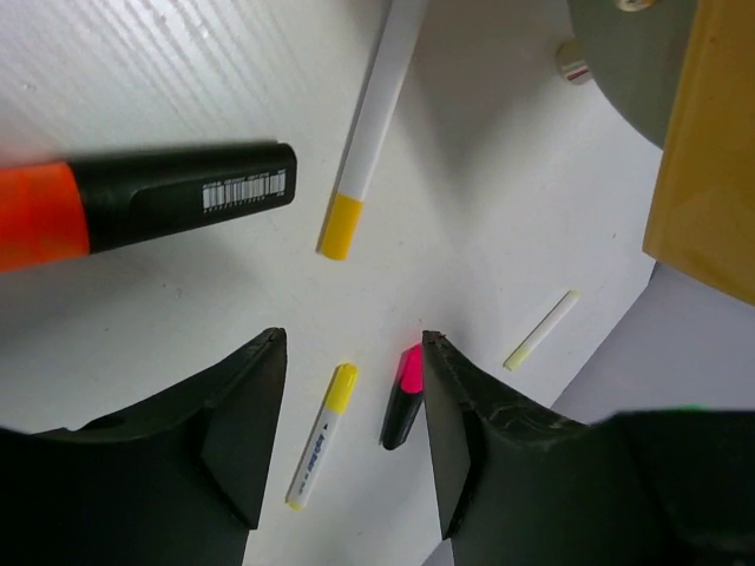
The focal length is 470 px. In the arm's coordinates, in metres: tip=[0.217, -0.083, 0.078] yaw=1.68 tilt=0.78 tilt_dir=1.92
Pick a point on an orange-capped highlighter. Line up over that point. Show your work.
Orange-capped highlighter: pixel (64, 211)
Where the gripper would land: (241, 250)
Offset right in the image ≈ -0.052 m
Offset up in the image ≈ 0.047 m
Image right, in the arm's axes = (cos(yaw), sin(yaw)) = (cos(1.68), sin(1.68)) = (-0.109, 0.994)
Image up, in the arm's axes = (-sin(yaw), cos(yaw)) = (-0.994, -0.109)
Move = offset right * image right + offset up * image up = -0.052 * (-0.109, 0.994) + 0.047 * (-0.994, -0.109) = (-0.041, -0.057) m
Goal = tip + move = (0.217, -0.083) + (-0.041, -0.057) = (0.176, -0.140) m
Distance to move = sqrt((-0.041)^2 + (-0.057)^2) = 0.070 m
Already lined up (within 0.02 m)? 0.070 >= 0.02, so no
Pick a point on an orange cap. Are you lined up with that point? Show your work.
Orange cap: pixel (43, 223)
Where the gripper would land: (241, 250)
Offset right in the image ≈ -0.057 m
Offset up in the image ≈ 0.046 m
Image right, in the arm's axes = (cos(yaw), sin(yaw)) = (cos(1.68), sin(1.68)) = (-0.109, 0.994)
Image up, in the arm's axes = (-sin(yaw), cos(yaw)) = (-0.994, -0.109)
Move = offset right * image right + offset up * image up = -0.057 * (-0.109, 0.994) + 0.046 * (-0.994, -0.109) = (-0.040, -0.062) m
Goal = tip + move = (0.217, -0.083) + (-0.040, -0.062) = (0.177, -0.145) m
Distance to move = sqrt((-0.040)^2 + (-0.062)^2) = 0.074 m
Lined up (within 0.02 m)? 0.074 >= 0.02, so no
